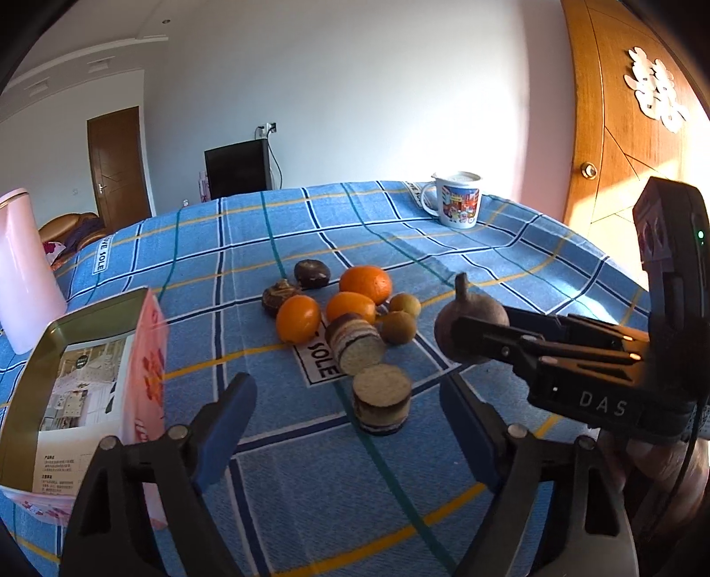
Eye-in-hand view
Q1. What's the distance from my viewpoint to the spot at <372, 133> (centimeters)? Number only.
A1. 117.1

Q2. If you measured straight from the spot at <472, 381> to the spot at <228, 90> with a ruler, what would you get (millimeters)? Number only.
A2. 2408

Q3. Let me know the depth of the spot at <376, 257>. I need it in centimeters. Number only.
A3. 34.2

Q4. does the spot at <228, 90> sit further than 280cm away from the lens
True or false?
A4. False.

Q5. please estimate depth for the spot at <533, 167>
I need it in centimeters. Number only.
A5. 81.4

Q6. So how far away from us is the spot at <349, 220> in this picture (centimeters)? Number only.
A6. 45.0

